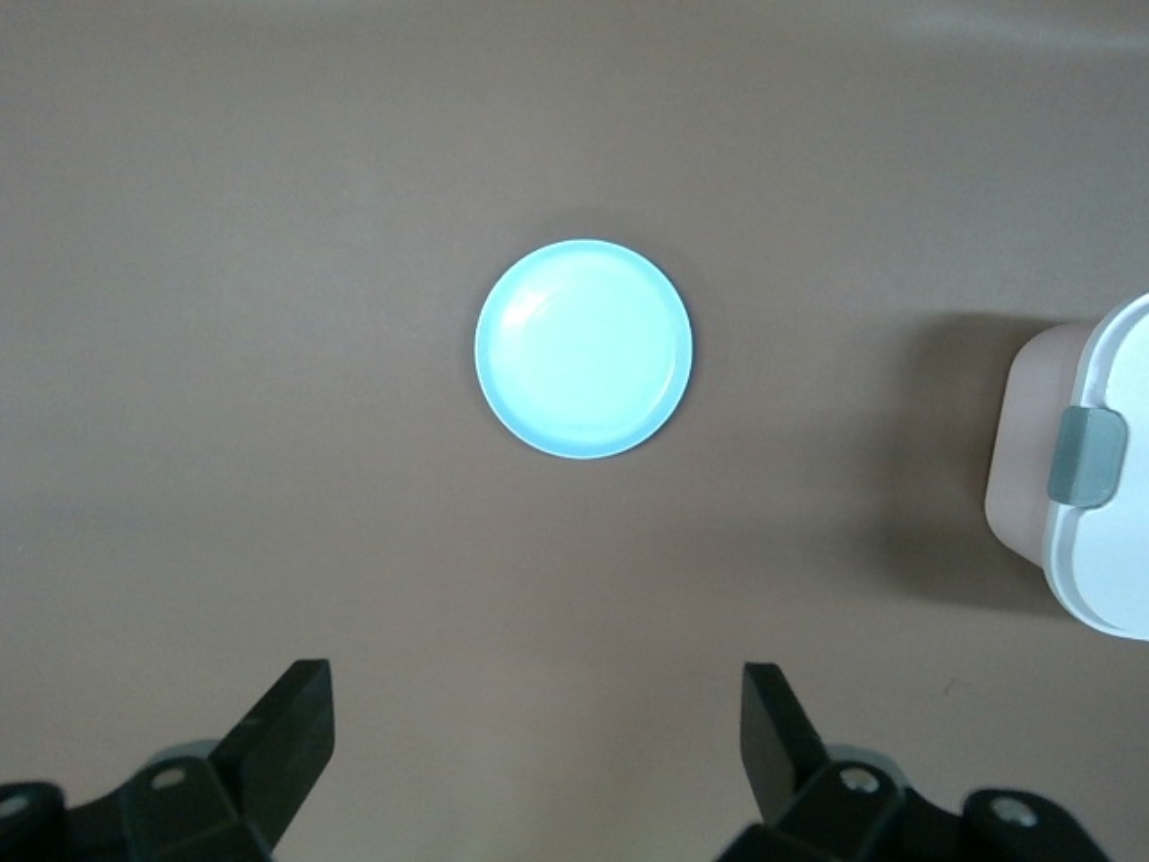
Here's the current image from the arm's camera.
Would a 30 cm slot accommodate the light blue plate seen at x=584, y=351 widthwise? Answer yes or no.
Yes.

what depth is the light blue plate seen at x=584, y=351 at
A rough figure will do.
I'd estimate 60 cm.

